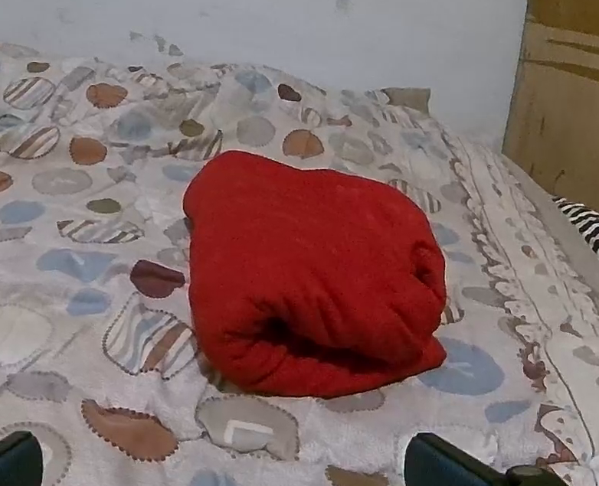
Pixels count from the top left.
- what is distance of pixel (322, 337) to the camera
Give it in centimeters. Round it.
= 34
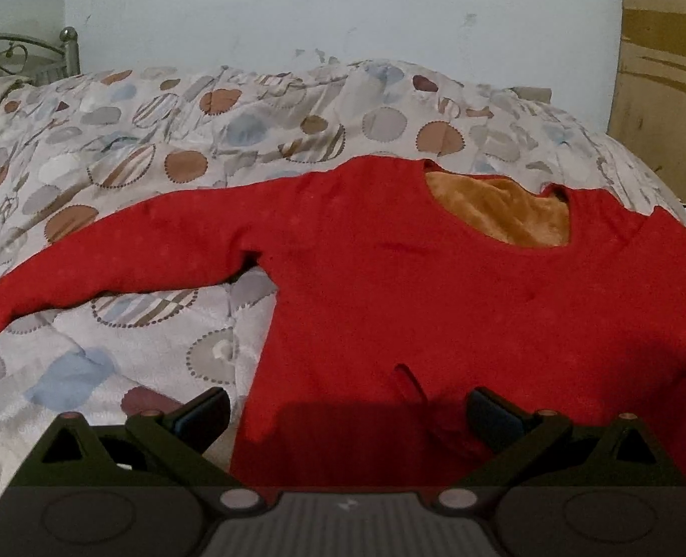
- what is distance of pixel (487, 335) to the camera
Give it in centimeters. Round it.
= 18
